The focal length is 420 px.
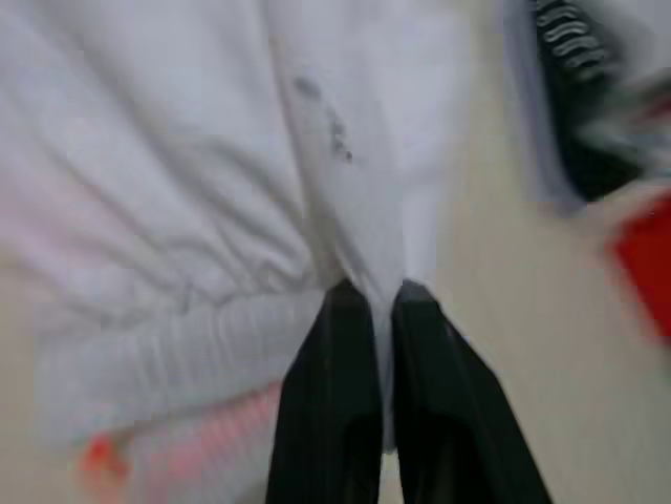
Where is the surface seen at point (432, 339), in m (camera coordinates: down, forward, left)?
(0.014, 0.068, -0.017)

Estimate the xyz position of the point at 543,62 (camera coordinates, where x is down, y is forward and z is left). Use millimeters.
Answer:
(-166, 358, -185)

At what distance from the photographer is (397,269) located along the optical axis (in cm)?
8.0

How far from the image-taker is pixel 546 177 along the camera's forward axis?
33.6cm

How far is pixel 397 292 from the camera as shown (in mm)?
77

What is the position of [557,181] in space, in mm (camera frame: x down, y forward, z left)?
(-58, 336, -184)

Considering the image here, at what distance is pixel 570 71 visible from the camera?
14.02 inches

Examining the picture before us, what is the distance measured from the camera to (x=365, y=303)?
0.244 feet

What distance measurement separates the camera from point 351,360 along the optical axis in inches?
2.56

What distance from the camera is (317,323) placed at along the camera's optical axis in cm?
7.2

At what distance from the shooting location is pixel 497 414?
61mm

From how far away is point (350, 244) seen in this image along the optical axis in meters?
0.084
